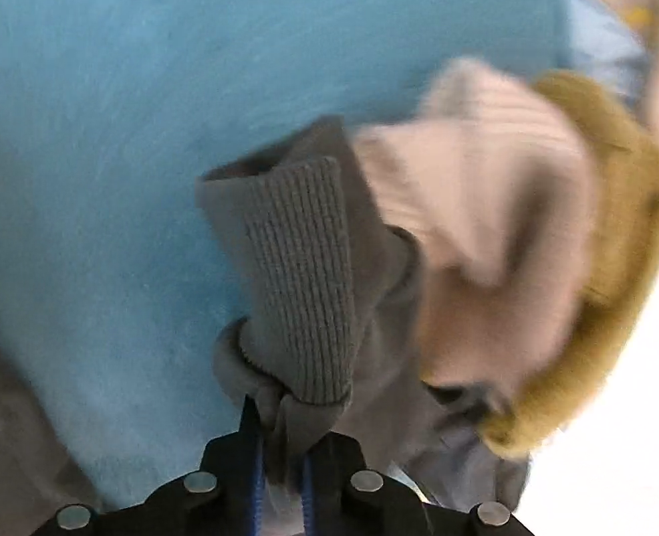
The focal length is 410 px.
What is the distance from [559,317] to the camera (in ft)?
0.708

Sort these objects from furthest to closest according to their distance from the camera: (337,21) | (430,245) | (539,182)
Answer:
(430,245), (539,182), (337,21)

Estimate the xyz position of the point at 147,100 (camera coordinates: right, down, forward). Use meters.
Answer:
(-0.063, -0.061, 0.127)

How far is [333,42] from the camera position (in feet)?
0.534

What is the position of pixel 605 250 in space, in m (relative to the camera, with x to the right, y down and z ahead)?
(0.164, -0.013, 0.203)

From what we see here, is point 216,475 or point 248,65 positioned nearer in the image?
point 216,475

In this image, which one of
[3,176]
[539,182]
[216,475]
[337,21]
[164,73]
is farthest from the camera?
[539,182]

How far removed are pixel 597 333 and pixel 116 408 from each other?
280 millimetres

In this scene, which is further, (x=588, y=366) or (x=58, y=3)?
(x=588, y=366)

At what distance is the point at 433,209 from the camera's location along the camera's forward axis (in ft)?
0.650

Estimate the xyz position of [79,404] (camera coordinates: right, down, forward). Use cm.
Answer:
(-11.3, 6.2, 15.5)

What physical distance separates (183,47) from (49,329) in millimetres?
121

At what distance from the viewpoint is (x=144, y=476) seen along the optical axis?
0.198m

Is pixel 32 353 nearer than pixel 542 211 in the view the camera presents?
Yes

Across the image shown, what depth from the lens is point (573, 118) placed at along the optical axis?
7.19 inches

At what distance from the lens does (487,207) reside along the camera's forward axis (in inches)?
7.93

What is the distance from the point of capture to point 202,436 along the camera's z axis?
21.3cm

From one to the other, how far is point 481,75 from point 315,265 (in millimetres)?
151

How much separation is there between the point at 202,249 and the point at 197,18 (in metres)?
0.095

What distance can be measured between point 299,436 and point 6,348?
12.3 cm

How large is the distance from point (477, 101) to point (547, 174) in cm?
5.0

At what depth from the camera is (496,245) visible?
21.6cm

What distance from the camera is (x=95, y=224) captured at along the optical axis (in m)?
0.133
